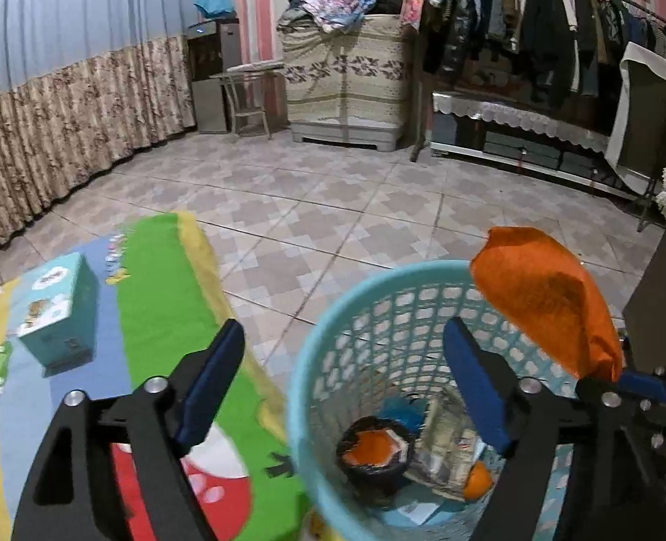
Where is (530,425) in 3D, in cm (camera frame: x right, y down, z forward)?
(4.7, 3.9, 5.8)

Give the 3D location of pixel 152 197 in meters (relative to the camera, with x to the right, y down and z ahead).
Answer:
(-1.020, -0.390, 1.516)

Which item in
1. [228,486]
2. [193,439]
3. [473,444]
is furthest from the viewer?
[473,444]

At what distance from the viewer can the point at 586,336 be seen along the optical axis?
0.403 feet

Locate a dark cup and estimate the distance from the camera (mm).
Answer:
[373,452], 262 mm

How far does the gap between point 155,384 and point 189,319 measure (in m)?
0.195

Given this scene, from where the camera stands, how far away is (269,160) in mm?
1794

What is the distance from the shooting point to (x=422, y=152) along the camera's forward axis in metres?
1.829

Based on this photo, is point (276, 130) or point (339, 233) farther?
point (276, 130)

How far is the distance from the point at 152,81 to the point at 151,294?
265.1cm

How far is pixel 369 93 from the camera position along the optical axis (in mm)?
1613

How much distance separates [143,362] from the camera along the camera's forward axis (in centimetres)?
21.0

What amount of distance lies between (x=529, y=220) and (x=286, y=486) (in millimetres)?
1445

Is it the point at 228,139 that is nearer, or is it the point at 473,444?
the point at 473,444

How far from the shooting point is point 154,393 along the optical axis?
67 mm

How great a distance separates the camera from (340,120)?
1.788 m

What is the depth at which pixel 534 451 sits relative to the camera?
50mm

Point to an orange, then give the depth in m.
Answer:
[478,480], 0.260 m

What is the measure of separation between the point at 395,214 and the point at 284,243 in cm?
47.6
